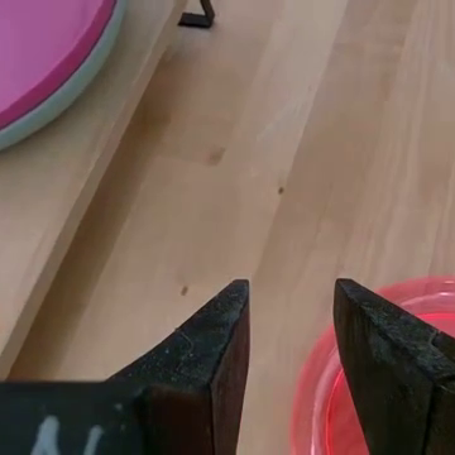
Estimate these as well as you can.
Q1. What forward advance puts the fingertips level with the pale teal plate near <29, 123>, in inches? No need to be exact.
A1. 5 in

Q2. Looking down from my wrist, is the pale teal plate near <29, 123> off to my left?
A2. yes

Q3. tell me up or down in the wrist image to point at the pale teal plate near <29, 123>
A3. up

